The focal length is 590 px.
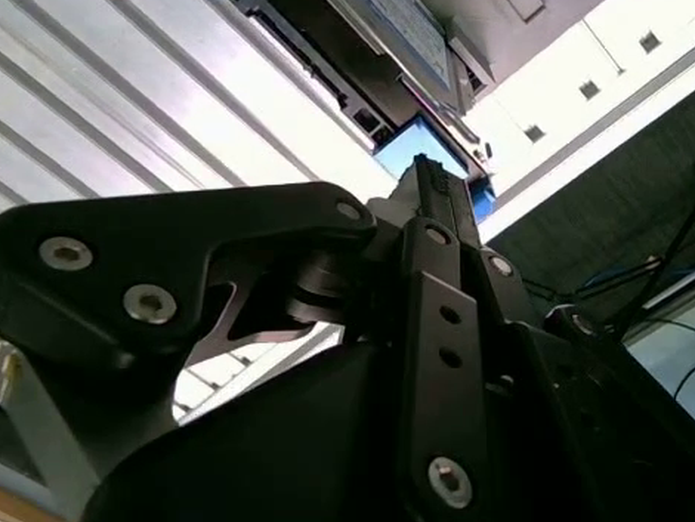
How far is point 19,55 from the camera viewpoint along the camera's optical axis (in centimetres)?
34.7

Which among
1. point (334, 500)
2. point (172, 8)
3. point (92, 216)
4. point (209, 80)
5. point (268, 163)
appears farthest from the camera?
point (268, 163)

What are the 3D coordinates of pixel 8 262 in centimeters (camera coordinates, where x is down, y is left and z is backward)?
(0.0, 4.1, -7.4)

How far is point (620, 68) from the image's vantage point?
0.316 meters

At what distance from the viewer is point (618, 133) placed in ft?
1.100

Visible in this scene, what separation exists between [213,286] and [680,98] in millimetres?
325

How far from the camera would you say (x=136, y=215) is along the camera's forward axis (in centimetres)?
9.0

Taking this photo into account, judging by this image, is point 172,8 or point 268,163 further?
point 268,163

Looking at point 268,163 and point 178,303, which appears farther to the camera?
point 268,163

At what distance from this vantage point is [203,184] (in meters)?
0.385

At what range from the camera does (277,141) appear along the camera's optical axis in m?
0.363

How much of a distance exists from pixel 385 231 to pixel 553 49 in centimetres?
24.5

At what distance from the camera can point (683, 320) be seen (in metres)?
1.253

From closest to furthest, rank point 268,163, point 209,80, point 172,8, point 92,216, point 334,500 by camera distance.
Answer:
point 334,500
point 92,216
point 172,8
point 209,80
point 268,163

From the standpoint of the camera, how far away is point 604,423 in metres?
0.083

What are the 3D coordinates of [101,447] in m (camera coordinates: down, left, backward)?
(0.022, 0.029, -0.071)

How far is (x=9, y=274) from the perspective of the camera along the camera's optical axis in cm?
7.4

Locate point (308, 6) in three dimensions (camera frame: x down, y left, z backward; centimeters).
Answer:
(-7.5, 1.1, -17.0)

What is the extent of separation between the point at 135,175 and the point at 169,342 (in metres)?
0.337

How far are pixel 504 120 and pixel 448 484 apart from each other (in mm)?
307

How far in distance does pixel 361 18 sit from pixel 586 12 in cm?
17.7

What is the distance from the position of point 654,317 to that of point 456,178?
1.290 m

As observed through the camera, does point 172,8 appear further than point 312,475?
Yes
